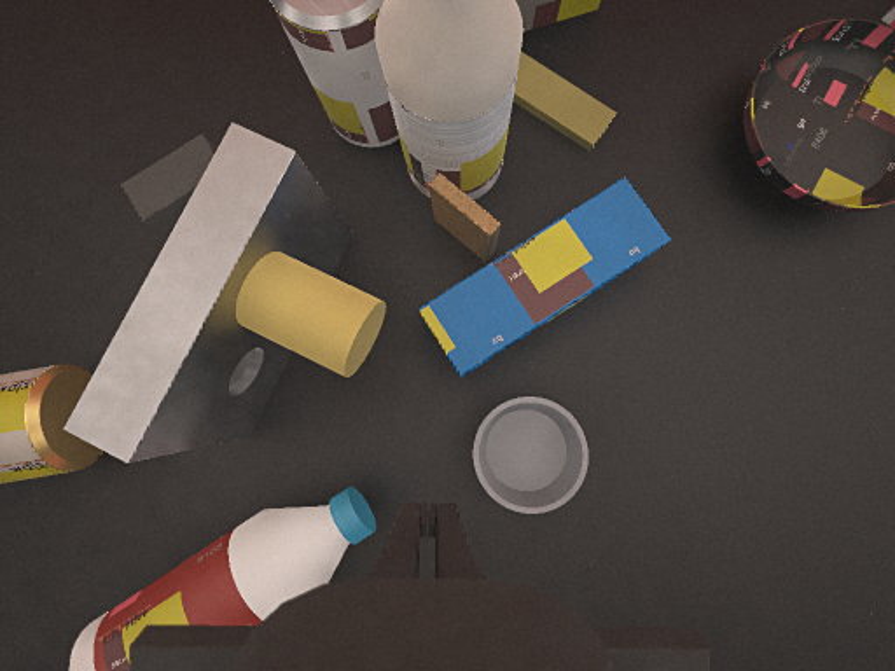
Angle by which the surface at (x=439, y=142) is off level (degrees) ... 90 degrees
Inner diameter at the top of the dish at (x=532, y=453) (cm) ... 6 cm
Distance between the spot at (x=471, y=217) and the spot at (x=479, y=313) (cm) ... 6 cm
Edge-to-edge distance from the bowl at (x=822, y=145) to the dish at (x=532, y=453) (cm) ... 20 cm
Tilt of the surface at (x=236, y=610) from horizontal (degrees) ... 11 degrees
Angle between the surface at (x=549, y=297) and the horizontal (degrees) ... 0 degrees
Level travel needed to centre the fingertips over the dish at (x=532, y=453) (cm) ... 5 cm
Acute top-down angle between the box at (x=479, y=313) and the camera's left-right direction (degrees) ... 33 degrees
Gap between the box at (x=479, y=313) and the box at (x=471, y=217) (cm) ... 1 cm
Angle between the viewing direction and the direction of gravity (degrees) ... 7 degrees
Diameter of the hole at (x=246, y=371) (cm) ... 3 cm
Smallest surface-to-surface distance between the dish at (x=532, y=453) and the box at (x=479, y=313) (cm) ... 3 cm
